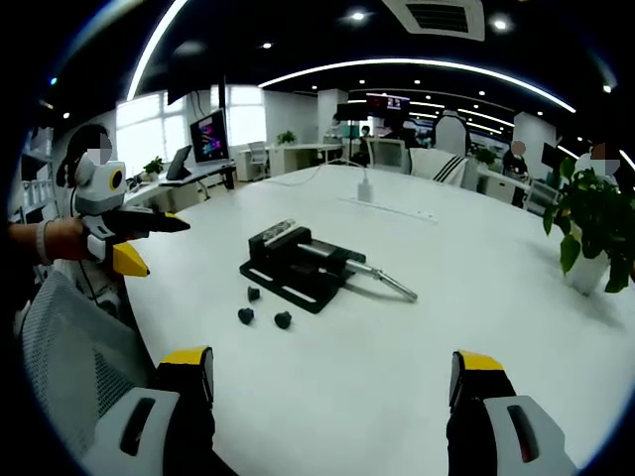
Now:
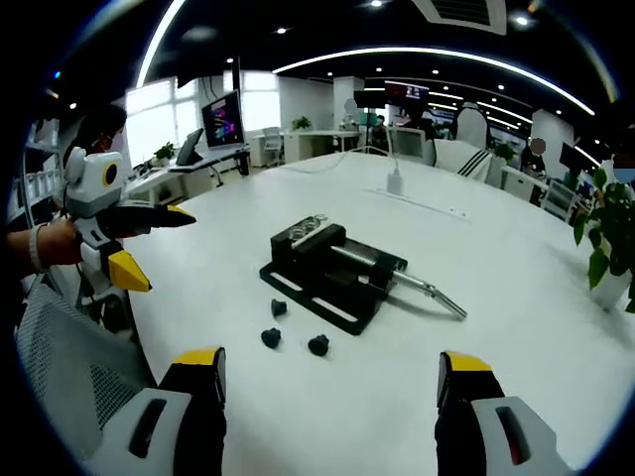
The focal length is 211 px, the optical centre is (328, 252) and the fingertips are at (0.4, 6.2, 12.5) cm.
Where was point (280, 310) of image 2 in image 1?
[254, 296]
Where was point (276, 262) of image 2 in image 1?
[253, 259]
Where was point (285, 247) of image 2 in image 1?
[260, 246]
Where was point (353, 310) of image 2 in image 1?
[313, 294]
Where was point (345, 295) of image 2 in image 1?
[307, 281]
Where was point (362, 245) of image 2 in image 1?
[327, 244]
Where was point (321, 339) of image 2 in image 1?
[284, 315]
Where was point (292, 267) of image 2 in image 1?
[265, 262]
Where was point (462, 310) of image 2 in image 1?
[413, 293]
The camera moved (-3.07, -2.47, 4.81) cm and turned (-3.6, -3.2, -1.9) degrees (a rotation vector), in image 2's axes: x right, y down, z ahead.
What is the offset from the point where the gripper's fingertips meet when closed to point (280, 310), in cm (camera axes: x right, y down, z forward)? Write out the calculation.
Same point in image 1: (254, 296)
Lens distortion: small
Corrected for the turn = (254, 296) rotated by (3.6, 3.2, 1.9) degrees = (267, 279)
Disparity in y = 279 − 310 = -31 px
Pixels from centre = 279 − 252 = 27 px
Depth = (focal length × move down − pixels from centre × move ahead) ÷ disparity = (211 × (-2.47) − 27 × 4.81) ÷ (-31) = (-521.17 − 129.87) ÷ (-31) = -651.04 ÷ (-31) = 21.0 cm
Right of the camera ≈ -5.0 cm
Down from the camera ≈ 6.1 cm
From the fingertips = (right, down, depth) − fingertips = (-5.0, 6.1, 21.0) − (0.4, 6.2, 12.5) = (-5.4, -0.1, 8.5) cm
Between the fingers? no
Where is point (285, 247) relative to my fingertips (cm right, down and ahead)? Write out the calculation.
Same point in image 1: (260, 246)
Lens distortion: small
Corrected for the turn = (260, 246) rotated by (3.6, 3.2, 1.9) degrees = (273, 231)
Disparity in y = 231 − 247 = -16 px
Pixels from centre = 231 − 252 = -21 px
Depth = (focal length × move down − pixels from centre × move ahead) ÷ disparity = (211 × (-2.47) − (-21) × 4.81) ÷ (-16) = (-521.17 − (-101.01)) ÷ (-16) = -420.16 ÷ (-16) = 26.3 cm
Right of the camera = (x − centre x) × depth ÷ focal length = (285 − 328) × 26.3 ÷ 211 = -5.4 cm
Down from the camera = (y − centre y) × depth ÷ focal length = (247 − 252) × 26.3 ÷ 211 = -0.6 cm
From the fingertips = (right, down, depth) − fingertips = (-5.4, -0.6, 26.3) − (0.4, 6.2, 12.5) = (-5.8, -6.8, 13.8) cm
Between the fingers? no
